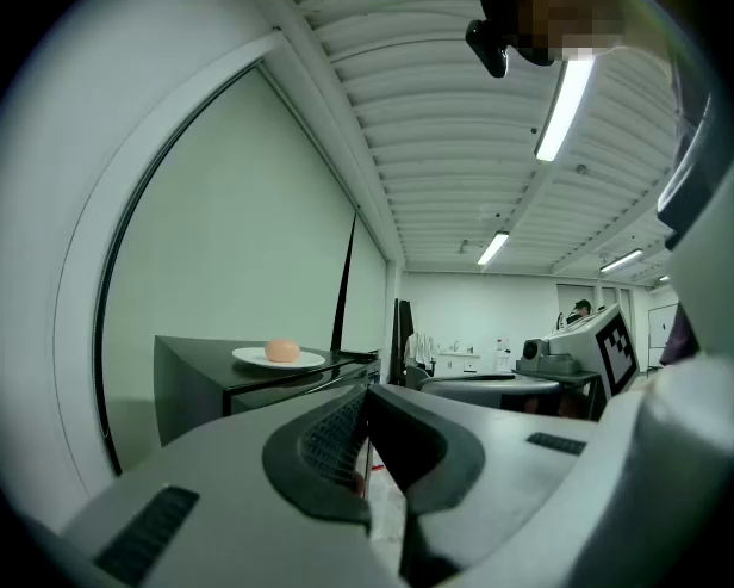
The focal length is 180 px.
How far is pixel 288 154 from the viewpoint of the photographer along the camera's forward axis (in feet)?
3.297

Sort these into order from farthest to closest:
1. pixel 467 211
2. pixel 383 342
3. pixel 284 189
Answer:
1. pixel 383 342
2. pixel 467 211
3. pixel 284 189

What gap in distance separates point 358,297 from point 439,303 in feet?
8.601

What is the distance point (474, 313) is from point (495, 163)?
10.612 ft

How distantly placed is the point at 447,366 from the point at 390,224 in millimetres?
3158

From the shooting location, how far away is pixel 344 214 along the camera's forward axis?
187.5 cm

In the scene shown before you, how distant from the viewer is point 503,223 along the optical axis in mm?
2410

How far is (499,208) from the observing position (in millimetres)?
2104

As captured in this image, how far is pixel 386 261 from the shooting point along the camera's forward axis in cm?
360.0

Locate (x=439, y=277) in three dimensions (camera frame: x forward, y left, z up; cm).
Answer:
(427.2, -177.6, 41.7)

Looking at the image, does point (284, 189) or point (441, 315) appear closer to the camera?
point (284, 189)

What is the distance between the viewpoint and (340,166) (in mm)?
1548

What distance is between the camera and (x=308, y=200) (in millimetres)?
1274

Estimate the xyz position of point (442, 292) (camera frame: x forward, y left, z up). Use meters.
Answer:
(4.154, -1.818, 0.033)

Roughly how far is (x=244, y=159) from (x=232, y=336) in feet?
3.000

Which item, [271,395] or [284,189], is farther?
[284,189]

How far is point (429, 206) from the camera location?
2.404m
